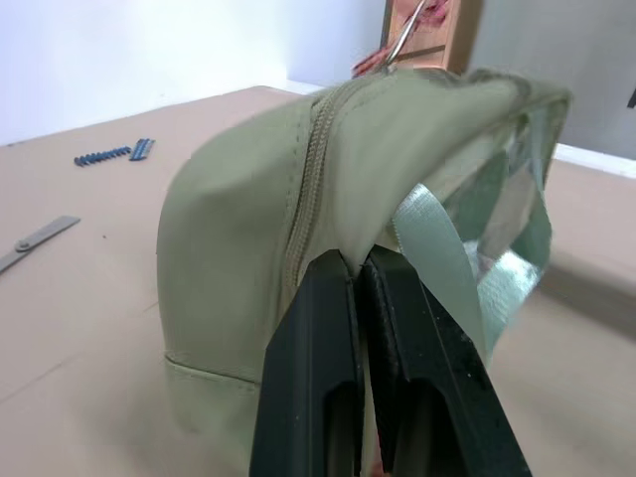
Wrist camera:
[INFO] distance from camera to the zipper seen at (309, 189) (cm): 10.7
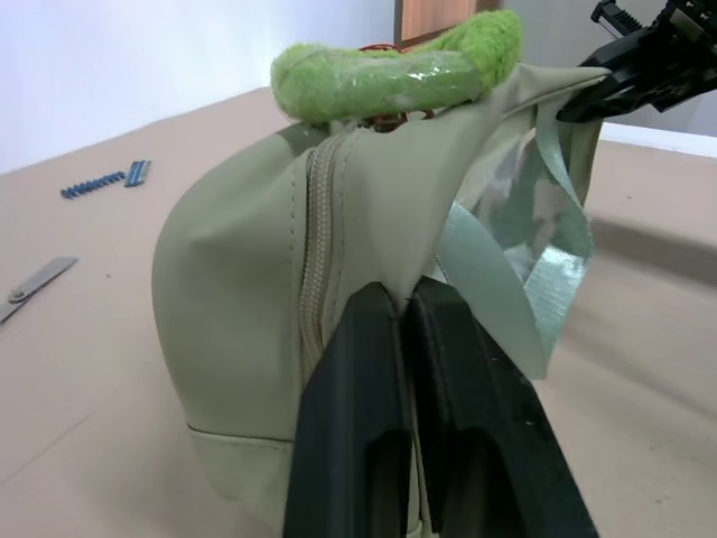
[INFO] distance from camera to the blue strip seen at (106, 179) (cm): 47.4
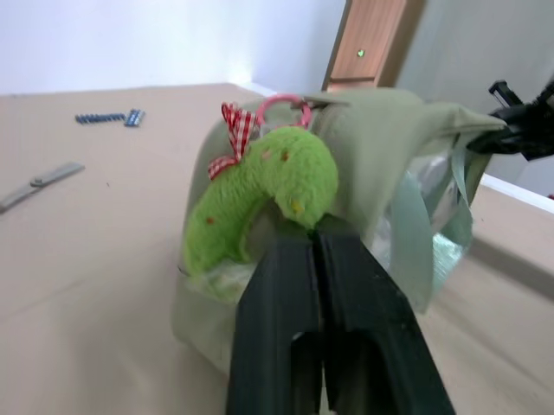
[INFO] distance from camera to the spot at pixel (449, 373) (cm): 23.7
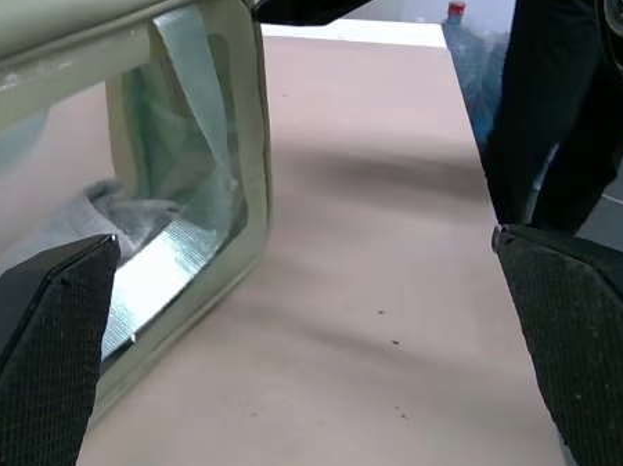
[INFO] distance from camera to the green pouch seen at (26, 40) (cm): 15.3
